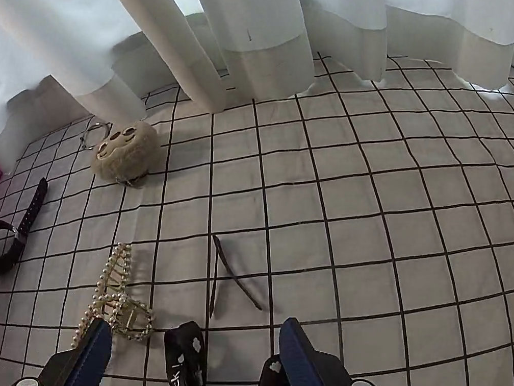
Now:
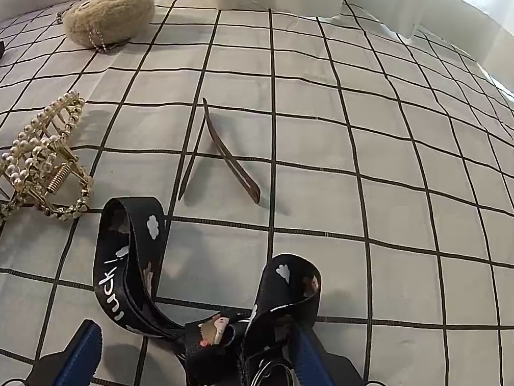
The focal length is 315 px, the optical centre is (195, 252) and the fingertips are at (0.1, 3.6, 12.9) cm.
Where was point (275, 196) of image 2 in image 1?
[272, 301]
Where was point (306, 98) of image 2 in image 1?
[291, 204]
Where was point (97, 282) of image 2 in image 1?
[170, 379]
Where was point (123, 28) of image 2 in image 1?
[140, 166]
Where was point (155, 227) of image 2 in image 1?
[198, 345]
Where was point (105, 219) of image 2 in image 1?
[167, 341]
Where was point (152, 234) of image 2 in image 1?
[196, 349]
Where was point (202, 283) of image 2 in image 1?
[233, 369]
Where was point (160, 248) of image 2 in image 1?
[204, 353]
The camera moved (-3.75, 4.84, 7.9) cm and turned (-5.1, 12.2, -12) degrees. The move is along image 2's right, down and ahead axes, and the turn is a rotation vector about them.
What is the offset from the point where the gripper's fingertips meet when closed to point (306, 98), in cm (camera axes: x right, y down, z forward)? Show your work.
Same point in image 1: (291, 204)
Lens distortion: too large to triangulate
Estimated depth ≈ 17.5 cm
Right of the camera ≈ 7.1 cm
Down from the camera ≈ -9.8 cm
From the fingertips = (right, down, depth) − fingertips = (7.1, -9.8, 17.5) − (0.1, 3.6, 12.9) = (7.0, -13.4, 4.6) cm
Between the fingers? no
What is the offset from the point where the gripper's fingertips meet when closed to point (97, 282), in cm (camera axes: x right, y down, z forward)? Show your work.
Same point in image 1: (170, 379)
Lens distortion: too large to triangulate
Estimated depth ≈ 12.2 cm
Right of the camera ≈ -4.0 cm
Down from the camera ≈ 1.2 cm
From the fingertips = (right, down, depth) − fingertips = (-4.0, 1.2, 12.2) − (0.1, 3.6, 12.9) = (-4.1, -2.4, -0.7) cm
Between the fingers? no
